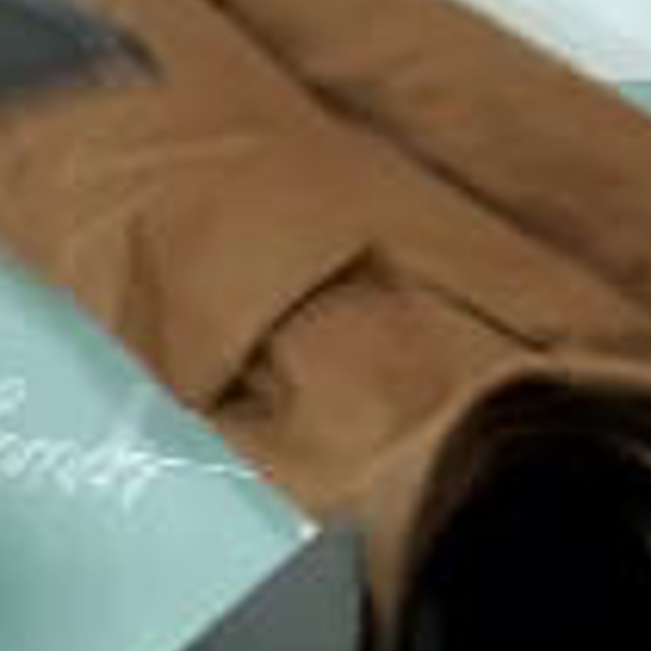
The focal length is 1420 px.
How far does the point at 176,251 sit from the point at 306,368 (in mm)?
68

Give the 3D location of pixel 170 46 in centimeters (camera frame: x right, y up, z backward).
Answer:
(-5.4, 9.8, -49.7)

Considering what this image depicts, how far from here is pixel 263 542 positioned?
48.9cm

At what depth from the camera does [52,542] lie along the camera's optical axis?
542mm

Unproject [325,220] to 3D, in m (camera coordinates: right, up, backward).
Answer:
(0.000, 0.034, -0.463)

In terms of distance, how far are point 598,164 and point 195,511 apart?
0.190m

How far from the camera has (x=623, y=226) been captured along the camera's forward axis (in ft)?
1.355

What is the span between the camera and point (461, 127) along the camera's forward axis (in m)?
0.445

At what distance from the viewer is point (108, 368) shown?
0.528 meters

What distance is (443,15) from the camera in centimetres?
45.3

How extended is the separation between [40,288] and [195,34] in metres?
0.120

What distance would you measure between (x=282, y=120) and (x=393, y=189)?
5.0cm

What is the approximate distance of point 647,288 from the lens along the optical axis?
1.343ft

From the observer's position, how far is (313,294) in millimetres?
464

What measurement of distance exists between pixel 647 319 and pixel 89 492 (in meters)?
0.228

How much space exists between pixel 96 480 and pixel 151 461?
0.028 m

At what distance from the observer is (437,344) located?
440 mm

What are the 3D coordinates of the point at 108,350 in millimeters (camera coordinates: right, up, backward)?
(-80, -9, -528)
